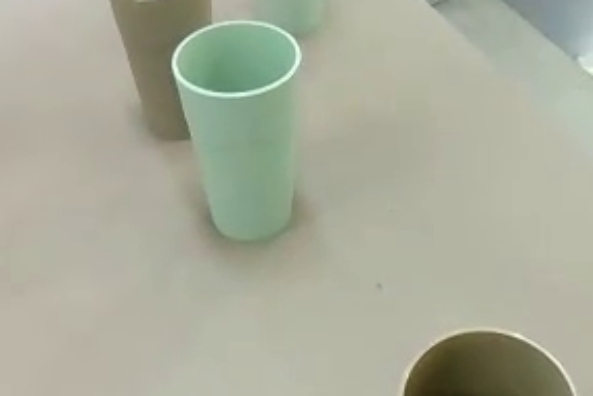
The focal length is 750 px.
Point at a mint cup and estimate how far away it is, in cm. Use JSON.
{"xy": [235, 70], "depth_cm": 55.4}
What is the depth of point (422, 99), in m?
0.709
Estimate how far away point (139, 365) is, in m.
0.546
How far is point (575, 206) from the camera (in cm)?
61.6
